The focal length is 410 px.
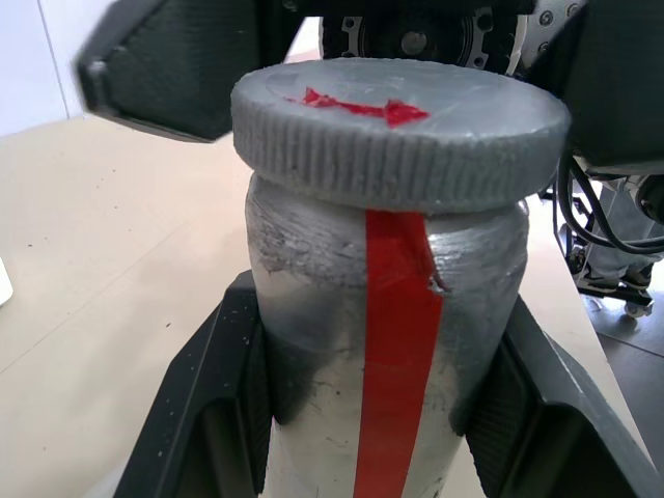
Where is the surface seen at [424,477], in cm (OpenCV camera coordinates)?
(1.7, 4.2, 7.5)

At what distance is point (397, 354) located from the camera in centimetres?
5.8

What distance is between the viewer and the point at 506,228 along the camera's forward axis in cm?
5.8

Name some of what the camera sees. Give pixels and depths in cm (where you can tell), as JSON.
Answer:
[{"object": "grey lid", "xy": [398, 135]}, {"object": "jar", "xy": [384, 342], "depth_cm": 5.7}]

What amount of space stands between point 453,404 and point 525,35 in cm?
9.8

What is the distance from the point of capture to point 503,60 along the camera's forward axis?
11.2 cm

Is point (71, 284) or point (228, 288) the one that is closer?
point (228, 288)

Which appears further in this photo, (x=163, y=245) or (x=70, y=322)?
(x=163, y=245)

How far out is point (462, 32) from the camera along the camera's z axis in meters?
0.11

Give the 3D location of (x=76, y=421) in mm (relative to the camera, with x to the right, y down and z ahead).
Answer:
(-134, 90, 212)

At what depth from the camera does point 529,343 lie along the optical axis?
0.07m

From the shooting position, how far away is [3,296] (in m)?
0.28

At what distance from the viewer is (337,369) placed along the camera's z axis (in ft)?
0.20

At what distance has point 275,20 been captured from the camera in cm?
8.6

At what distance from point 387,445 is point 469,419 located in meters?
0.02

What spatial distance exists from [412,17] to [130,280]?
283mm

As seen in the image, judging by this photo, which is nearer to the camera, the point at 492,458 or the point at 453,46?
the point at 492,458

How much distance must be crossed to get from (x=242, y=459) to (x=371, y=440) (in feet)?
0.07
